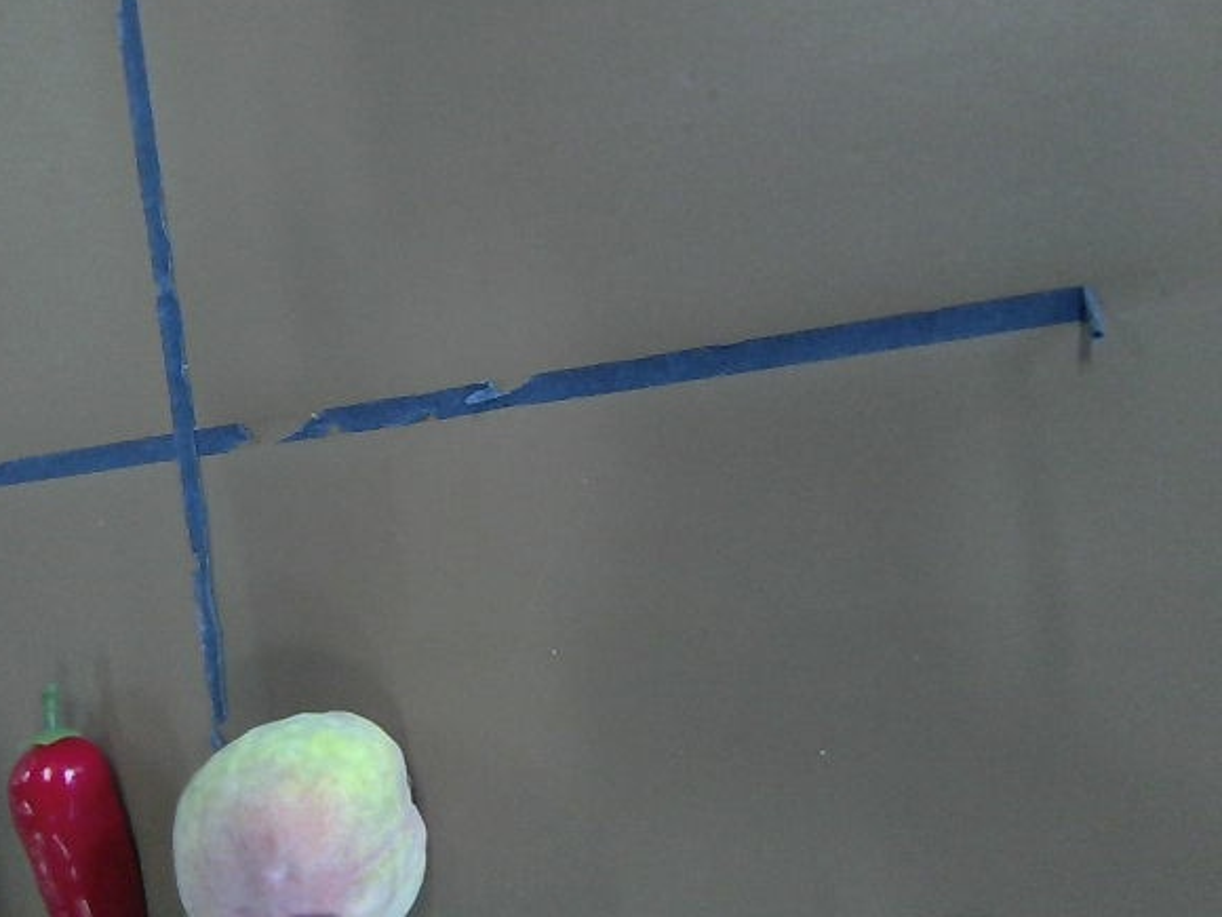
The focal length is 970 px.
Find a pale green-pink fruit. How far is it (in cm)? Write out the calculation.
Location: (298, 823)
Edges: (175, 814), (418, 814)
Span in pixels = 418 - 175 = 243 px
Real span: about 7.5 cm
Distance from the camera = focal length * real span / span in pixels = 970 * 7.5 / 243 = 29.9 cm
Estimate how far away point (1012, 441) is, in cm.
28.2
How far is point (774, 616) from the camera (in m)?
0.303
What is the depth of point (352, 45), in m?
0.346
